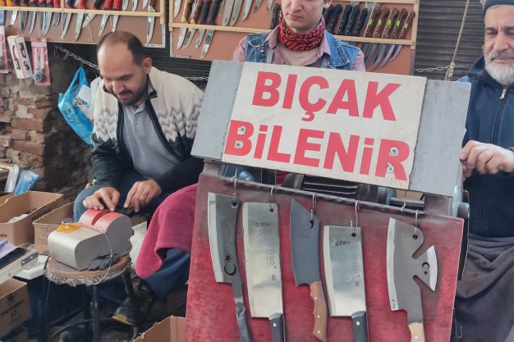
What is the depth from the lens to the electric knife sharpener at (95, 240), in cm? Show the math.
Edges: (47, 241), (131, 241)
True size across the line of sight ≈ 29.1 cm
Size in the image = 131 − 47 = 84 px
Focal length ≈ 610 px
Depth = focal length × true size / size in the image = 610 × 29.1 / 84 = 211.3 cm
